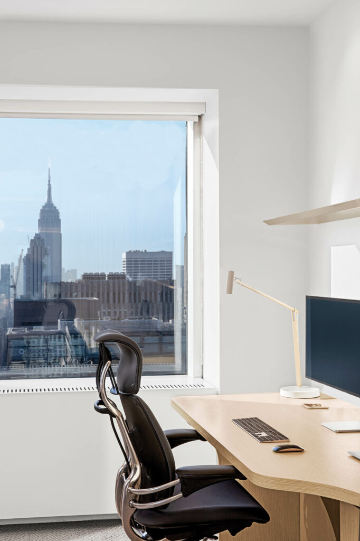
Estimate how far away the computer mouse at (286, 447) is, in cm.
188.7
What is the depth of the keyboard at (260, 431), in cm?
212.9
